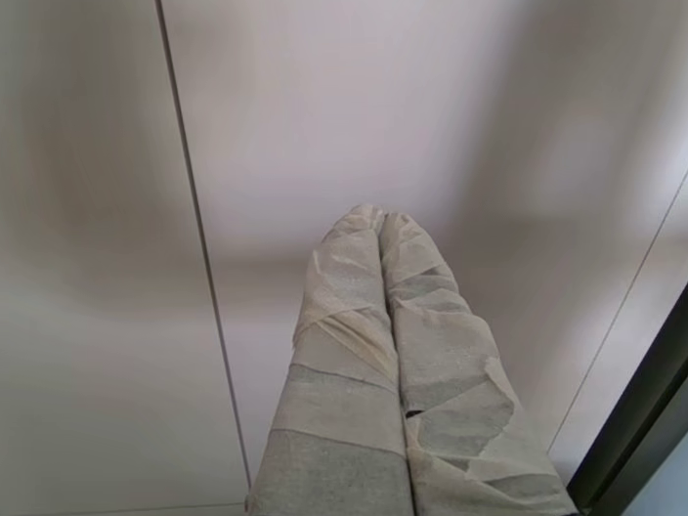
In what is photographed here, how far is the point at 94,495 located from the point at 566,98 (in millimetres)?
853

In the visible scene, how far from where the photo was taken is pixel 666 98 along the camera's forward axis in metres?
0.542

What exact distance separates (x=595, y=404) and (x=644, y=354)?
11.9cm

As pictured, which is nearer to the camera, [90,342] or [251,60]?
[251,60]

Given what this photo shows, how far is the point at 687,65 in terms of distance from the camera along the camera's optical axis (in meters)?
0.521

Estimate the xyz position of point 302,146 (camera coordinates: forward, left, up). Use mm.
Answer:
(531, 36, 93)

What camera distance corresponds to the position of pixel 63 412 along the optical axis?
76.7cm

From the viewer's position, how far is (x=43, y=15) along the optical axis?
1.399 ft

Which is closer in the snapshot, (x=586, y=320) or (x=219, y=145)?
(x=219, y=145)

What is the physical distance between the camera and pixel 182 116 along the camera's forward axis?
1.630 feet

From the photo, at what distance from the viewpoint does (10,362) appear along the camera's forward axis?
2.239 ft

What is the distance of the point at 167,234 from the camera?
57.9 centimetres

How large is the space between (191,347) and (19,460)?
0.344m

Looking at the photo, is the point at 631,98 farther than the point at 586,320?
No

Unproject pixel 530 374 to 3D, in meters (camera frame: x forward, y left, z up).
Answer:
(0.822, -0.236, -0.149)

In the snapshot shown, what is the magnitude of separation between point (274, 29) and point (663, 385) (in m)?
0.675

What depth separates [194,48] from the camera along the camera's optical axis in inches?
18.00

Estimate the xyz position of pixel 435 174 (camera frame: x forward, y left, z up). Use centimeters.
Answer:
(56.7, -7.9, 7.4)

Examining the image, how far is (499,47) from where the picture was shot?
1.602 feet

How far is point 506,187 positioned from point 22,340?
20.42 inches

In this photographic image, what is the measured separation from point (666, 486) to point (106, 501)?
32.68 inches
